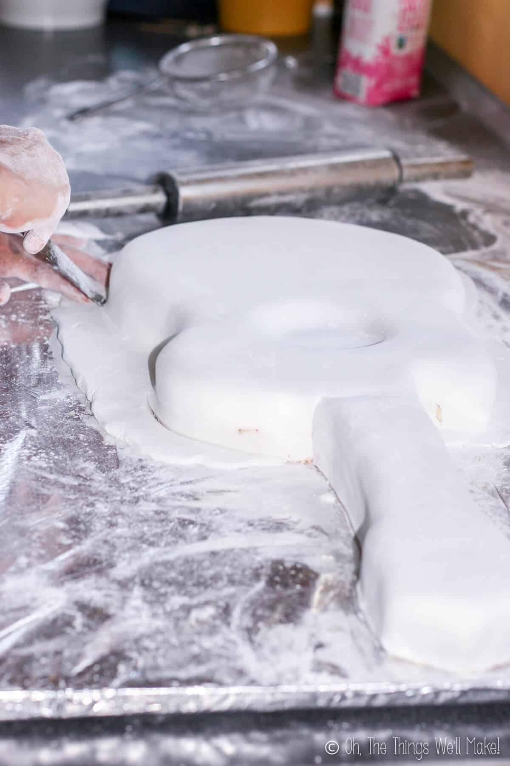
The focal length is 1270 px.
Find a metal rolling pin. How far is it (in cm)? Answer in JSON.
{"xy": [267, 185], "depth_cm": 112.9}
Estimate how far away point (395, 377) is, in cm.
84.7
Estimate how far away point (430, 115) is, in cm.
139.7
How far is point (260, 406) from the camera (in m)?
0.838
